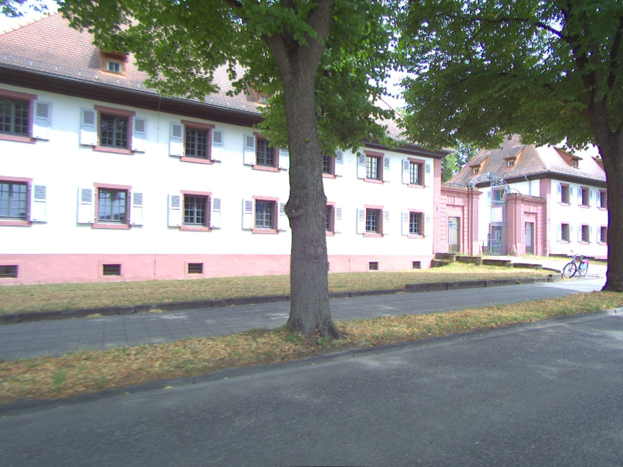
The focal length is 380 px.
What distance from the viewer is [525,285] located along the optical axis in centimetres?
1197

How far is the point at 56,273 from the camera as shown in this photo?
14.7m

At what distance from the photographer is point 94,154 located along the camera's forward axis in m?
15.4

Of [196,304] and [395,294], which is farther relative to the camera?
[395,294]

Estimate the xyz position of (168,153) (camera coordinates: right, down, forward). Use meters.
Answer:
(-6.05, -3.28, 16.60)

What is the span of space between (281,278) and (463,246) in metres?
16.7

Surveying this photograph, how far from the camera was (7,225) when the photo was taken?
14.1 meters

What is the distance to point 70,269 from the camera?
48.8ft

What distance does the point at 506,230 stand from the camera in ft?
91.8

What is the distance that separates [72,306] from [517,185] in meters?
32.8

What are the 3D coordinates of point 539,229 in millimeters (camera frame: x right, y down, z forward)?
(18023, -334, 29426)

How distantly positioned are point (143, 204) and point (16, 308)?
9555 mm

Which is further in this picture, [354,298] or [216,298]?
[354,298]

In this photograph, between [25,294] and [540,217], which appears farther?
[540,217]

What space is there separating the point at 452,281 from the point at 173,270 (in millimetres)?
11289

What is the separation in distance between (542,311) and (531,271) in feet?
25.5

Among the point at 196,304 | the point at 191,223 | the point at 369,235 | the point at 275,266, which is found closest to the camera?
the point at 196,304

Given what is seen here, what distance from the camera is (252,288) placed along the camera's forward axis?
9.87m

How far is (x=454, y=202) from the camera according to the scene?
82.8ft

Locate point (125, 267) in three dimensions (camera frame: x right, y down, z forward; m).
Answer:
(-7.43, 1.34, 15.73)

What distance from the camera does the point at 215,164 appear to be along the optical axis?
1750 cm

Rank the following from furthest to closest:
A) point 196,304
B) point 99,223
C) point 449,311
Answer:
point 99,223 → point 196,304 → point 449,311

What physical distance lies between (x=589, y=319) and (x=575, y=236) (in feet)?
96.2
